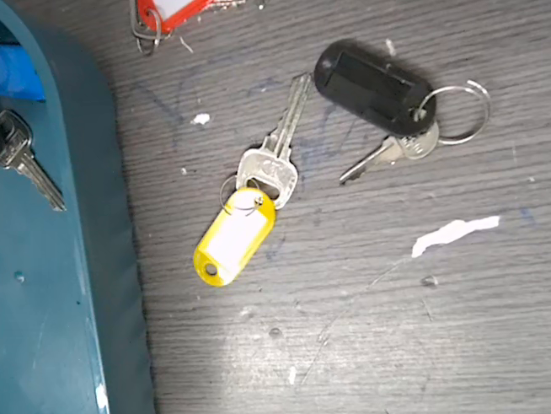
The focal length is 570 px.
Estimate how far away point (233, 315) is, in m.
0.266
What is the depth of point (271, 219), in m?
0.244
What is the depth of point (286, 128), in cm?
23.6
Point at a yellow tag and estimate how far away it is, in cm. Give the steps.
Position in the image: (243, 222)
Opposite edges: (203, 280), (264, 194)
Size in the image = sqrt((264 - 203)^2 + (280 - 194)^2) = 105 px
Real size ≈ 5.0 cm
Distance = focal length * real size / size in the image = 570 * 5.0 / 105 = 27.1 cm
